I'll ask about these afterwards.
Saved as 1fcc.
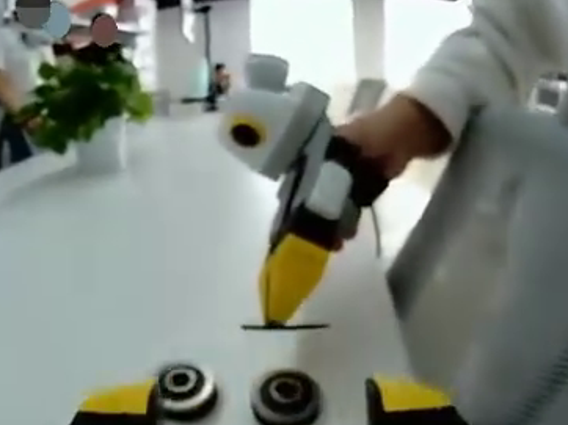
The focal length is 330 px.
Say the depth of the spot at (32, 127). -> Roughly 1.041 metres
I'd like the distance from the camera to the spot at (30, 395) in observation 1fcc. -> Roughly 0.163 metres
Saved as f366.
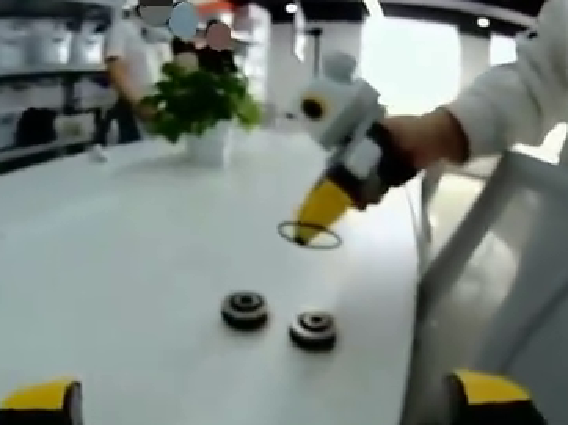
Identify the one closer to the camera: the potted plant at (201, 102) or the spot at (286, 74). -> The potted plant at (201, 102)
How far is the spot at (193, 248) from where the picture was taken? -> Roughly 0.427 metres
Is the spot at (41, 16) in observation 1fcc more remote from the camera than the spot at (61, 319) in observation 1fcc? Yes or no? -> Yes
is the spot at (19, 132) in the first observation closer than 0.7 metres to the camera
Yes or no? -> No
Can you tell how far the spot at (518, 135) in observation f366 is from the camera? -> Roughly 0.322 metres
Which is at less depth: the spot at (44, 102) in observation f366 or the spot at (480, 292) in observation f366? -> The spot at (480, 292) in observation f366
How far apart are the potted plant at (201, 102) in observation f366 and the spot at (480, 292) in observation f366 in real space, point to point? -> Roughly 0.800 metres
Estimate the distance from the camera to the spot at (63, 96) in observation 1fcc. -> Roughly 0.611 metres
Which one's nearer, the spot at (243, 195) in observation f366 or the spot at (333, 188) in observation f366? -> The spot at (333, 188) in observation f366
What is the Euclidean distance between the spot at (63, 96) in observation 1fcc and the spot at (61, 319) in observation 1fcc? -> Roughly 0.598 metres
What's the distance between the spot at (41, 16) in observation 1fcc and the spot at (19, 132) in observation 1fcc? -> Roughly 0.644 metres
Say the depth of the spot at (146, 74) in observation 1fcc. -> Roughly 4.089 metres
